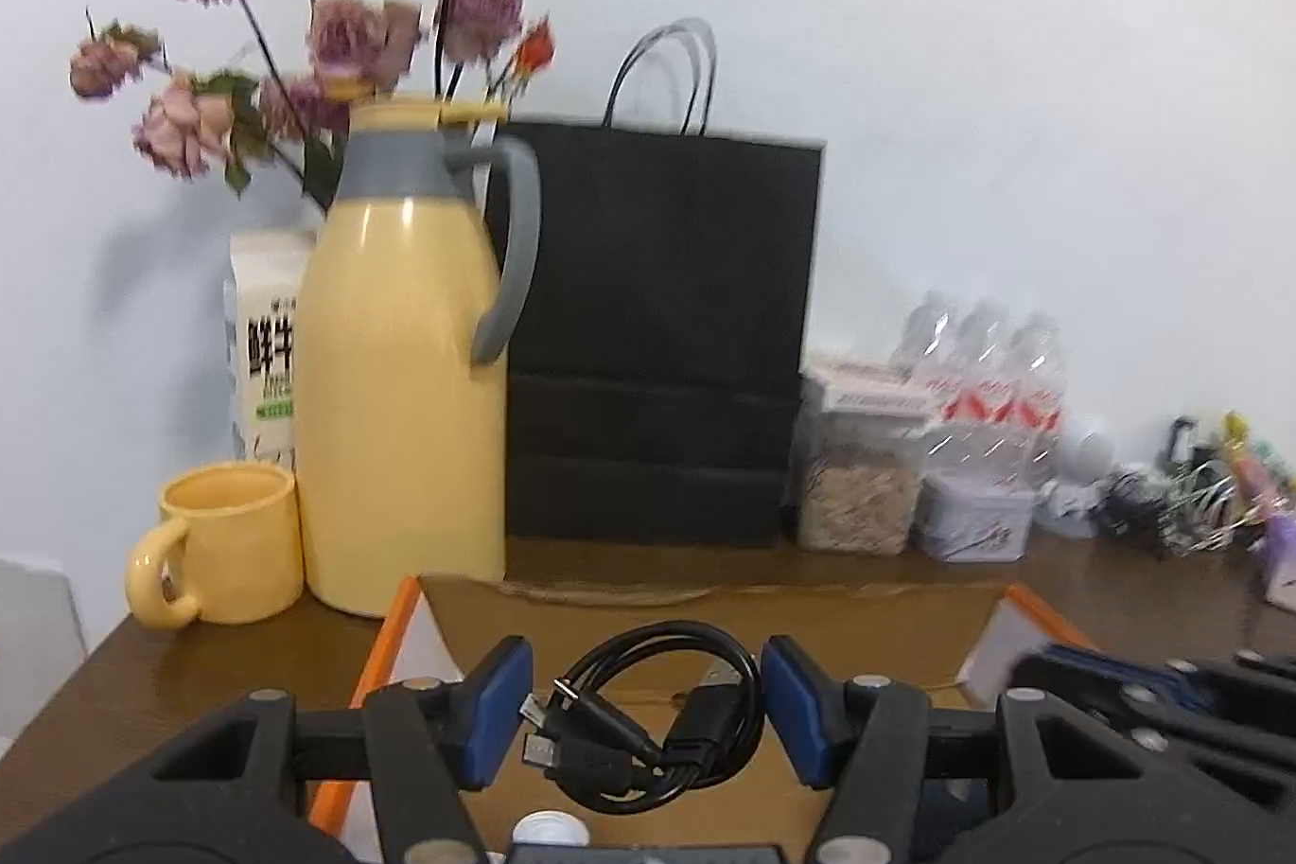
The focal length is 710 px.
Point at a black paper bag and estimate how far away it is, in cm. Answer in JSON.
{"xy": [664, 320], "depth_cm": 52.4}
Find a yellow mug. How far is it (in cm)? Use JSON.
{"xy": [224, 547], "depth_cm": 36.3}
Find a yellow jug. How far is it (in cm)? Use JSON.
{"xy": [399, 377], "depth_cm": 37.4}
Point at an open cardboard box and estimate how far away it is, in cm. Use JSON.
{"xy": [465, 604], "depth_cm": 33.1}
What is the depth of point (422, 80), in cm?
42.4
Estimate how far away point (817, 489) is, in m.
0.562
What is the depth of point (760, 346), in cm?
53.0
